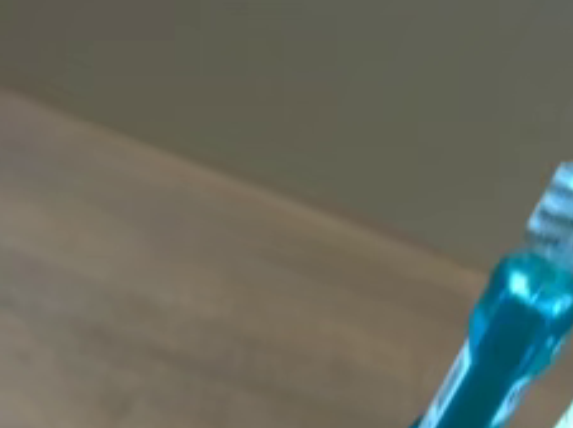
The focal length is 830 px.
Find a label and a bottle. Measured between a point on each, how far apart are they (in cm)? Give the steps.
Label: pixel (465, 358), depth ≈ 33.3 cm
Bottle: pixel (526, 315), depth ≈ 31.0 cm
Difference across the image ≈ 2.7 cm
Depth difference = 33.3 - 31.0 = 2.3 cm
Straight-line distance = sqrt(difference across the image^2 + depth difference^2) = sqrt(2.7^2 + 2.3^2) = 3.5 cm
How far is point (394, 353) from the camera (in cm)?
49.8
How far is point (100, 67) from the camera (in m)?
0.612
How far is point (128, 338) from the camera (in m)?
0.420
